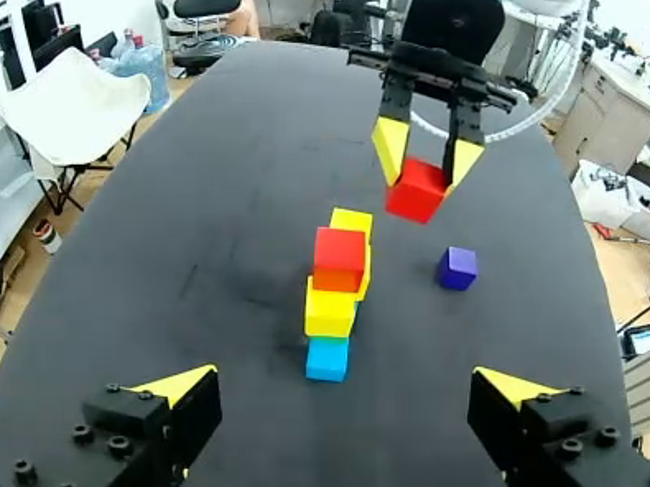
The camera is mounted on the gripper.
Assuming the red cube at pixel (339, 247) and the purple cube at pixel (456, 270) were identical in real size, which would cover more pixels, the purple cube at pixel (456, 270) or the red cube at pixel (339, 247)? the red cube
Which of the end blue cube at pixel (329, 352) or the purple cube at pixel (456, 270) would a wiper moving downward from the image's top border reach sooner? the purple cube
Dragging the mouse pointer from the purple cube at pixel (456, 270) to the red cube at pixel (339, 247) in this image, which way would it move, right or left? left
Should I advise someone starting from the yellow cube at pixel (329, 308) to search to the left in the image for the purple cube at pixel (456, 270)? no
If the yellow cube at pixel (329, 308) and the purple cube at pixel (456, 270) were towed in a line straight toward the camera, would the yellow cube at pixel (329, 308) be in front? yes
